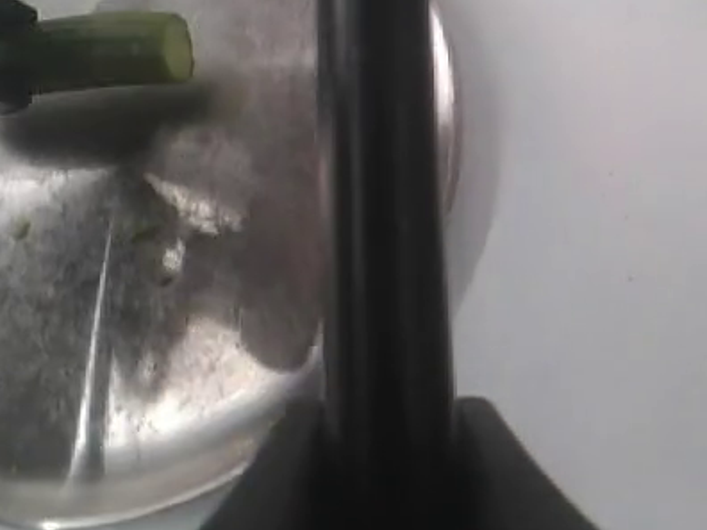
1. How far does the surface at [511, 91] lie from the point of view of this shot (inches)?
Approx. 12.7 inches
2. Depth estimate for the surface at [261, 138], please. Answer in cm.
Approx. 33.8 centimetres
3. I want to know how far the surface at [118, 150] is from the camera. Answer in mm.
Approx. 352 millimetres
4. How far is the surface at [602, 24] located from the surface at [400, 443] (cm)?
Approx. 26.3 centimetres
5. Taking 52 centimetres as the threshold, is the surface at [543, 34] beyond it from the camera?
No
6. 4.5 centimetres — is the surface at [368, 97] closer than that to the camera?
No
